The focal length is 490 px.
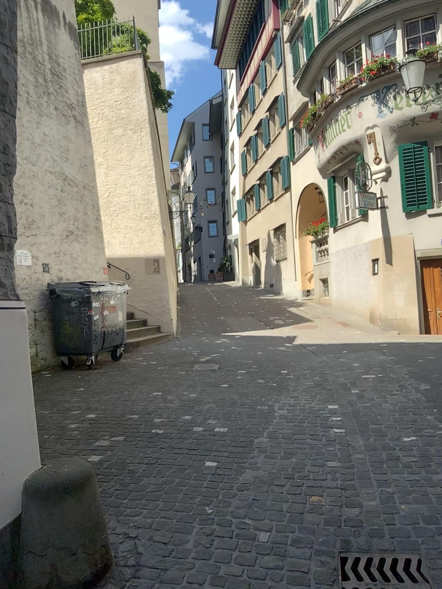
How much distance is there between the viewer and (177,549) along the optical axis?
2.34 m

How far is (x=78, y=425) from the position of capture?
4344mm

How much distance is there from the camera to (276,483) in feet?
10.1

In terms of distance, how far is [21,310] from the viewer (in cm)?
215

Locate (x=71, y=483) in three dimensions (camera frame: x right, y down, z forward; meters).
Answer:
(-0.65, 0.82, 2.11)

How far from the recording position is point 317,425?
421cm

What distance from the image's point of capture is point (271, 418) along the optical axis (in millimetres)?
4477

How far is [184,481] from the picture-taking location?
3.13m

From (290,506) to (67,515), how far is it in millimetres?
1276

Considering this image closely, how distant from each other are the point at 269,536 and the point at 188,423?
200cm

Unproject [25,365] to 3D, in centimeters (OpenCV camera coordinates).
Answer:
(-87, 32, 218)

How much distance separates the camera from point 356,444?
3.71 m

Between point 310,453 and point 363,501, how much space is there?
79 centimetres

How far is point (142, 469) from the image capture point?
3.34 m

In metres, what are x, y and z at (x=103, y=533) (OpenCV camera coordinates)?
(-0.52, 1.07, 2.17)
